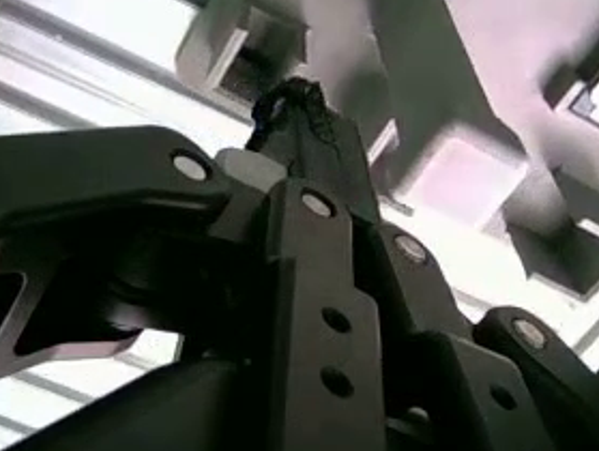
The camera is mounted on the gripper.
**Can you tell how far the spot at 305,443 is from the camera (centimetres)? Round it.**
8

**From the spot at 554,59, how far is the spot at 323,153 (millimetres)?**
235

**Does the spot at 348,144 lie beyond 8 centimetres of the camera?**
Yes.

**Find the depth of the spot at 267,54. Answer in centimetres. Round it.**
34

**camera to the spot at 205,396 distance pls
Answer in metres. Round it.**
0.09

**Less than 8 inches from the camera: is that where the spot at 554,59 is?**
No.

